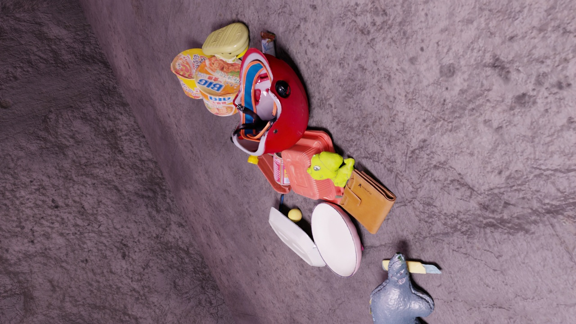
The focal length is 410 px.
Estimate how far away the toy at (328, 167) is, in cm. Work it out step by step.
Opposite edges: (310, 160), (351, 173)
Actual span parallel to the image plane ≈ 9.4 cm
Span in pixels = sqrt((351 - 310)^2 + (173 - 160)^2) = 43 px
Distance = focal length * actual span / span in pixels = 410 * 9.4 / 43 = 89.6 cm
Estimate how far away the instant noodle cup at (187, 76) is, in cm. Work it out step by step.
Opposite edges: (193, 48), (193, 98)
Actual span parallel to the image plane ≈ 16.3 cm
Span in pixels = 98 - 48 = 50 px
Distance = focal length * actual span / span in pixels = 410 * 16.3 / 50 = 133.7 cm
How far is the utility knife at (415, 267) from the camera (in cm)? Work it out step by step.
Opposite edges: (381, 264), (438, 269)
Actual span parallel to the image plane ≈ 11.9 cm
Span in pixels = sqrt((438 - 381)^2 + (269 - 264)^2) = 57 px
Distance = focal length * actual span / span in pixels = 410 * 11.9 / 57 = 85.6 cm
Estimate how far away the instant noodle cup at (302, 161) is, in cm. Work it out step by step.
Opposite edges: (313, 130), (313, 199)
Actual span parallel to the image plane ≈ 16.5 cm
Span in pixels = 199 - 130 = 69 px
Distance = focal length * actual span / span in pixels = 410 * 16.5 / 69 = 98.0 cm
